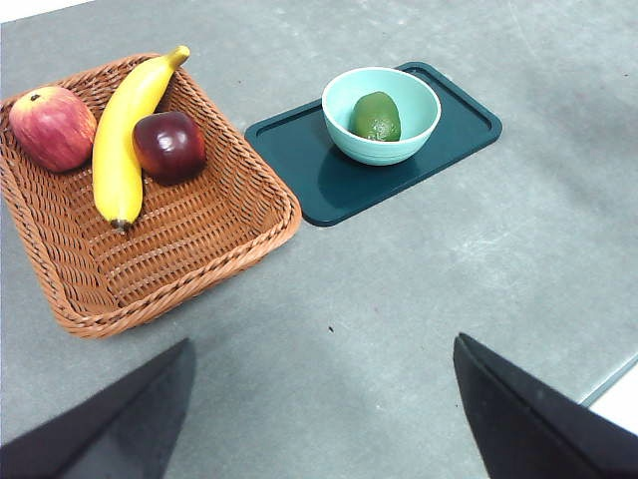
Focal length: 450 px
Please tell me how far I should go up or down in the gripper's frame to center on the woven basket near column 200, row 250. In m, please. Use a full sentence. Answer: For the arm to point straight at the woven basket near column 200, row 250, its up/down shift in the end effector's frame is 0.081 metres down.
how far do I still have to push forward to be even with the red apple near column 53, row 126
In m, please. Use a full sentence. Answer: The forward distance from the fingertips along the approach axis to the red apple near column 53, row 126 is 0.309 metres.
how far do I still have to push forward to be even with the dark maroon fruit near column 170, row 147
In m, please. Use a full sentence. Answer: The forward distance from the fingertips along the approach axis to the dark maroon fruit near column 170, row 147 is 0.304 metres.
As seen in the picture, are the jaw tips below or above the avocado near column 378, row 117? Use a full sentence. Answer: In the picture, the jaw tips are below the avocado near column 378, row 117.
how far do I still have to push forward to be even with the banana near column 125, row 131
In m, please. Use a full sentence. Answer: The forward distance from the fingertips along the approach axis to the banana near column 125, row 131 is 0.331 metres.
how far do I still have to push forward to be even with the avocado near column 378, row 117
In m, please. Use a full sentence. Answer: The forward distance from the fingertips along the approach axis to the avocado near column 378, row 117 is 0.371 metres.
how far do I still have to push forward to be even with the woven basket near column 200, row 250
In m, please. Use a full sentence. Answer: The forward distance from the fingertips along the approach axis to the woven basket near column 200, row 250 is 0.274 metres.
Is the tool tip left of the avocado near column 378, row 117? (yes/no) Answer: yes
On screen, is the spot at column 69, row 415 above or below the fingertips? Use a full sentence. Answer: In the image, the spot at column 69, row 415 is below the fingertips.
